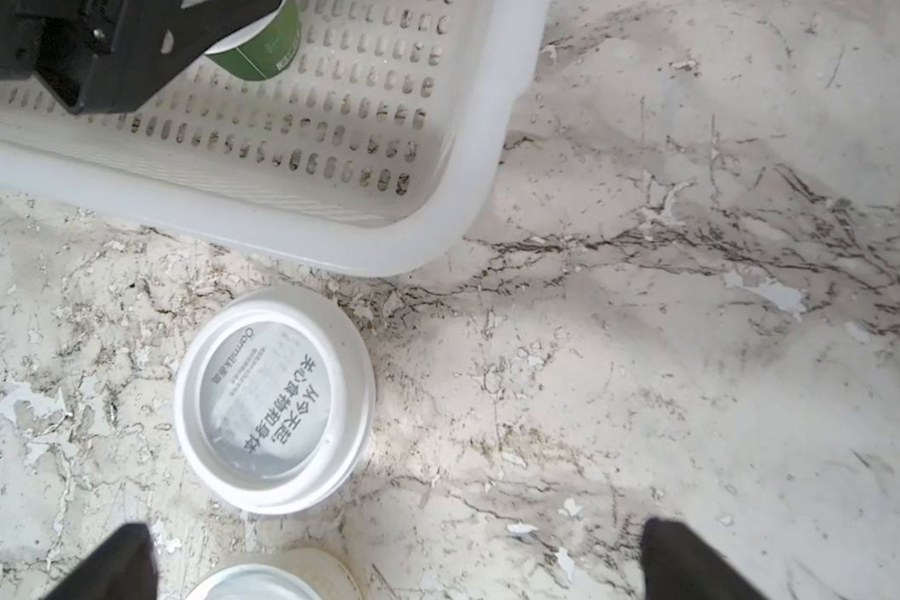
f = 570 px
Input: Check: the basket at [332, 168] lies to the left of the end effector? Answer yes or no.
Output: yes
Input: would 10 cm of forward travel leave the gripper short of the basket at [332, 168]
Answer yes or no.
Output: yes
